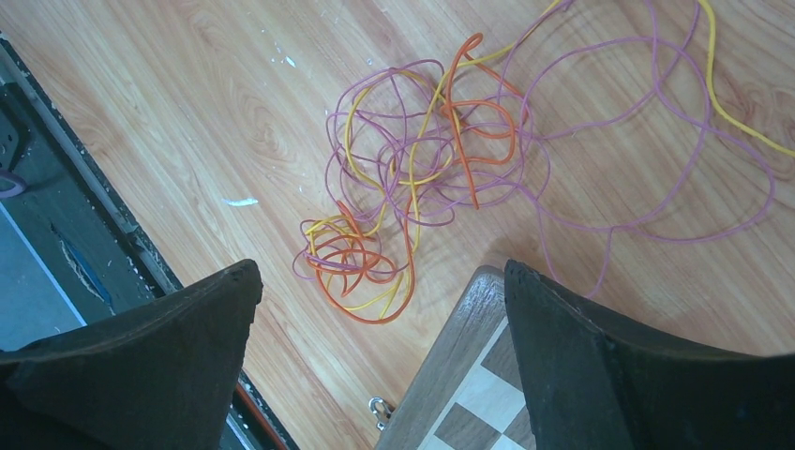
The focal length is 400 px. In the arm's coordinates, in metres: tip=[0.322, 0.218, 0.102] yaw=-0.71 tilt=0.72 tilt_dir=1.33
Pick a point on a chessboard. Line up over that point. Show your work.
Chessboard: at (462, 412)
Spot straight below the gripper: (443, 218)
Offset right in the picture ≈ 0.020 m
Offset up in the picture ≈ -0.106 m
Picture right, in the arm's axes = (cos(yaw), sin(yaw)) = (cos(-0.71), sin(-0.71)) = (0.758, -0.652)
Picture up, in the arm's axes = (-sin(yaw), cos(yaw)) = (0.652, 0.758)
Move = offset right × picture right + offset up × picture up = 0.020 × (0.758, -0.652) + (-0.106) × (0.652, 0.758) = (-0.054, -0.093) m
Target = tip + move = (0.322, 0.218) + (-0.054, -0.093) = (0.268, 0.125) m
Length of the move = √((-0.054)² + (-0.093)²) = 0.108 m
Lined up before moving (within 0.02 m)? 0.108 ≥ 0.02, so no
